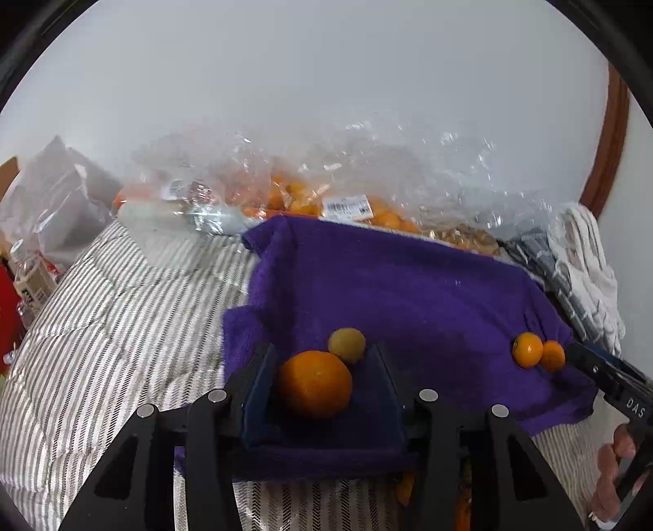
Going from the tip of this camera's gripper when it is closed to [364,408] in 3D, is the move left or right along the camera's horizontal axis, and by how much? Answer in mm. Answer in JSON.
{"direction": "right", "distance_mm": 25}

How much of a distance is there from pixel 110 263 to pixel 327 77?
35.3 cm

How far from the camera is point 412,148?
301 mm

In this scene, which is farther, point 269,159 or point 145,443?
point 269,159

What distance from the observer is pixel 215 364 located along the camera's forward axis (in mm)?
148

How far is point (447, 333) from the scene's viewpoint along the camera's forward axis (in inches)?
7.82

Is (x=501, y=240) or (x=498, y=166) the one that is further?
(x=501, y=240)

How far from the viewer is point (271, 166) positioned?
26.0cm

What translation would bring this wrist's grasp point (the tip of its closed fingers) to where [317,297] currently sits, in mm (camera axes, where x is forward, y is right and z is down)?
(72, -5, -23)

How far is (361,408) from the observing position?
139mm

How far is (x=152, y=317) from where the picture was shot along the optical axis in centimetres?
16.2

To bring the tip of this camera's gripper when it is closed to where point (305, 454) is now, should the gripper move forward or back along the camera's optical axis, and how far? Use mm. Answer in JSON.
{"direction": "back", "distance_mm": 44}

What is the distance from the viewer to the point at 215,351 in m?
0.155

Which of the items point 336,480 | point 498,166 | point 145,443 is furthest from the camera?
point 498,166

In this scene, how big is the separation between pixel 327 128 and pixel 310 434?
353mm

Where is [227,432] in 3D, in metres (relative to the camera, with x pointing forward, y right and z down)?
(0.061, -0.029, 0.044)

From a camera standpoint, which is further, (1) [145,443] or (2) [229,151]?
(2) [229,151]

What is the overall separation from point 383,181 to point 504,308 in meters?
0.220

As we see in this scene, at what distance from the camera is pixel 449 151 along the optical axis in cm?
28.8

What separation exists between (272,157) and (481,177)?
0.980 feet

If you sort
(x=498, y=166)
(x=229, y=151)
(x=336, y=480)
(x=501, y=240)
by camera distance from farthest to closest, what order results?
(x=501, y=240)
(x=498, y=166)
(x=229, y=151)
(x=336, y=480)

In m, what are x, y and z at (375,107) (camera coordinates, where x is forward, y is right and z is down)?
(0.288, 0.073, -0.249)

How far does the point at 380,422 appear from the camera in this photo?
0.435 ft

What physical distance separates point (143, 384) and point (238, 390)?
10.1 centimetres

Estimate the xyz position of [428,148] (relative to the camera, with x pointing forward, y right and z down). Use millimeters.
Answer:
(295, 147, -188)

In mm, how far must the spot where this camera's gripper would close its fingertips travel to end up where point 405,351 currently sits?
80

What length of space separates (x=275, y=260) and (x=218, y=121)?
10.75 inches
